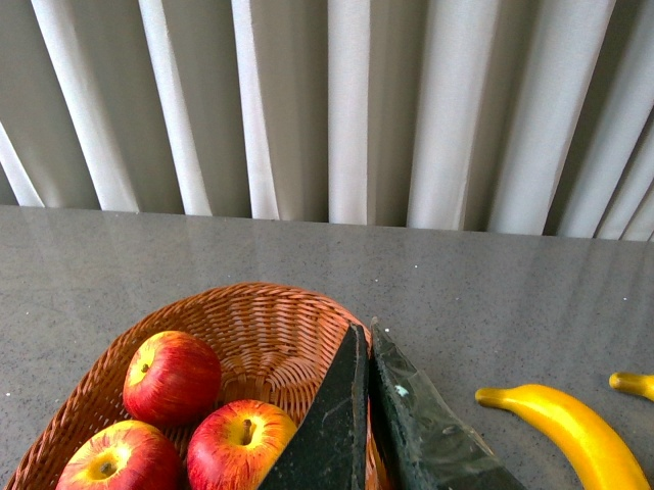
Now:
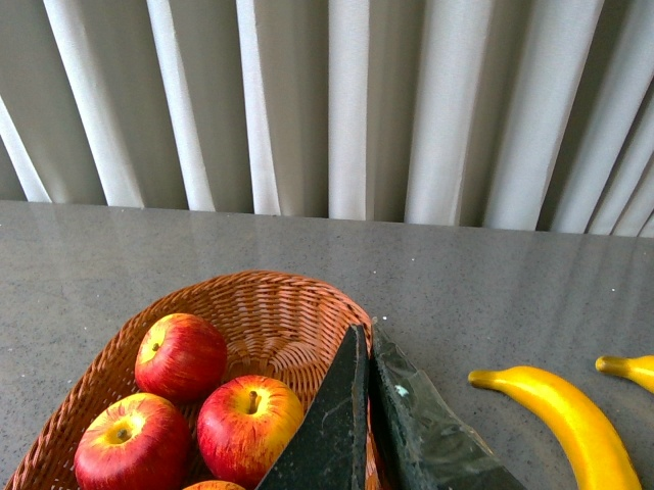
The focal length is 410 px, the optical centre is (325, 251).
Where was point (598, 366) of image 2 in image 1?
[612, 383]
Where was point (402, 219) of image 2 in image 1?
[404, 224]
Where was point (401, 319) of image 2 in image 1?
[404, 331]
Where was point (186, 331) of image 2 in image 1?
[177, 351]
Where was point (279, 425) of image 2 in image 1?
[275, 458]
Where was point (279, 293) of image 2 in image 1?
[276, 306]
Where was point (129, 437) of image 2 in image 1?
[113, 471]
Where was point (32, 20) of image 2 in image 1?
[19, 19]
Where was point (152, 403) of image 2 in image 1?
[139, 433]
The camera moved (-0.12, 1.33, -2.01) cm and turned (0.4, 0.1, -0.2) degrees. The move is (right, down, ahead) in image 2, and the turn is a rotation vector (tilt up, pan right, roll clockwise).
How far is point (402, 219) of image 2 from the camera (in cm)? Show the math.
Match in image 1: (404, 224)
Lens distortion: small
With the camera's turn undone = (404, 224) rotated by (-0.4, -0.1, 0.2) degrees = (403, 227)
Shift in y = 227 - 219 = 8 px, too small to triangulate
Depth ≈ 72.8 cm
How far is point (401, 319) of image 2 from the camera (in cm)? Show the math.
Match in image 1: (404, 331)
Lens distortion: small
With the camera's turn undone = (404, 331) rotated by (-0.4, -0.1, 0.2) degrees = (403, 334)
Shift in y = 334 - 319 = 15 px
Pixels from centre = 334 - 251 = 83 px
Depth = (focal length × move down - pixels from centre × move ahead) / shift = (410 × 1.33 - 83 × (-2.01)) / 15 = (545.3 - (-166.83)) / 15 = 712.13 / 15 = 47.5 cm
